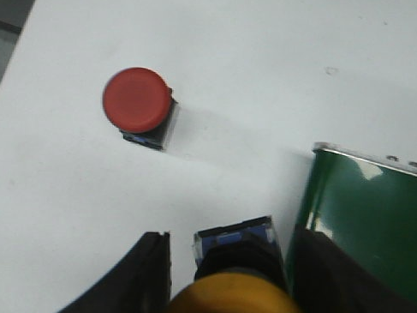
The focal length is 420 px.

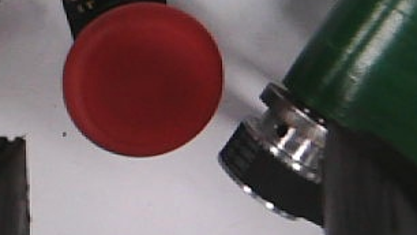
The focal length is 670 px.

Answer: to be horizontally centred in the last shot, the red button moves right.
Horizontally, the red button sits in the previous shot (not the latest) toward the left.
